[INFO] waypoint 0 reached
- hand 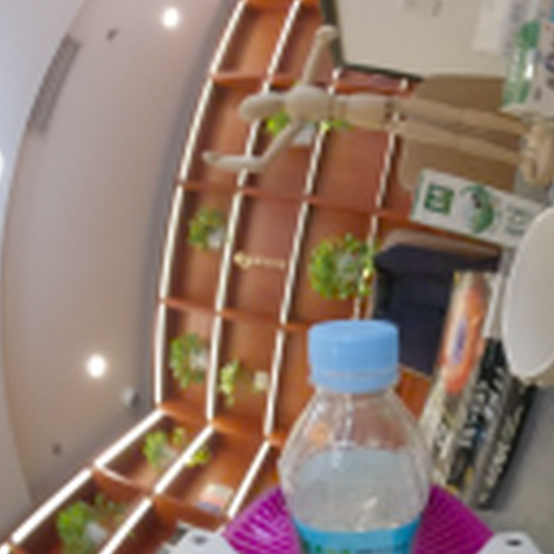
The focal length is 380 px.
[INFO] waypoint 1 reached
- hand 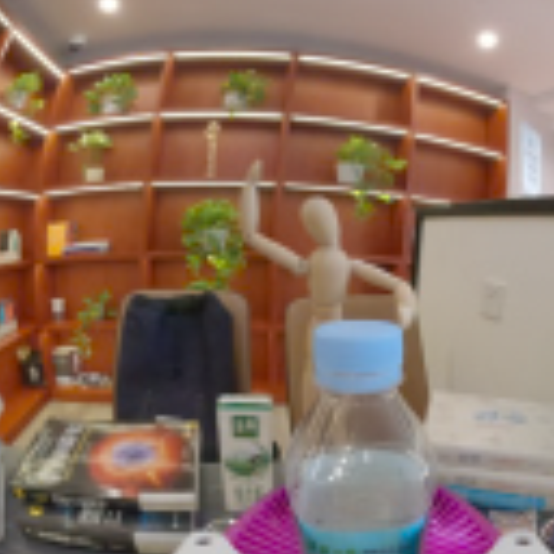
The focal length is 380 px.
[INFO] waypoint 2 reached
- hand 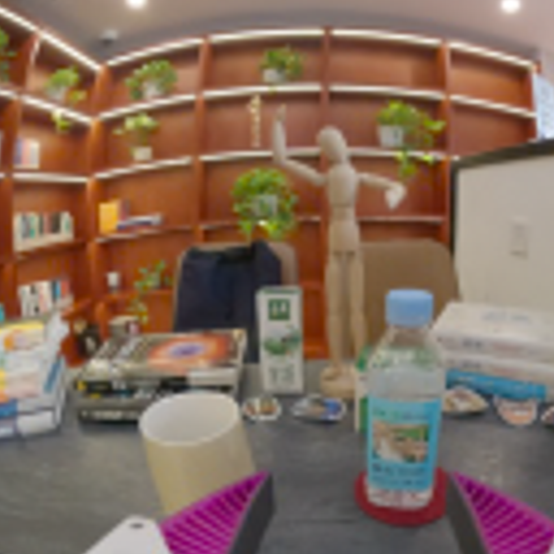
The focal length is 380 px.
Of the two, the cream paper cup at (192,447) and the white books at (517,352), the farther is the white books.
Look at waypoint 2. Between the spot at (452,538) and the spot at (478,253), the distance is four feet.
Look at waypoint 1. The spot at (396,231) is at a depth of eight feet.
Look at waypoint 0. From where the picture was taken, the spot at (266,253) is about eight feet away.
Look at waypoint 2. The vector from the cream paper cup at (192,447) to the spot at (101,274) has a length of nine feet.
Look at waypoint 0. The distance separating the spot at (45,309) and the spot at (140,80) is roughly five feet.
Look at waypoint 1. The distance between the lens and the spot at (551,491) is one foot.
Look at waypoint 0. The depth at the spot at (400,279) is three feet.
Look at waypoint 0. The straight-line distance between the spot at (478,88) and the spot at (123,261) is seven feet.
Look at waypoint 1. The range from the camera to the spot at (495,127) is eight feet.
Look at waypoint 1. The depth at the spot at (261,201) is seven feet.
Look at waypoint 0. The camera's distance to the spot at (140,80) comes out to seven feet.
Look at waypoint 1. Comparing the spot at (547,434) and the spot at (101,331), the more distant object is the spot at (101,331).
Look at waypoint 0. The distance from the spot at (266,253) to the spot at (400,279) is five feet.
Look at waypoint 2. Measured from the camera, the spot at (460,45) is seven feet away.
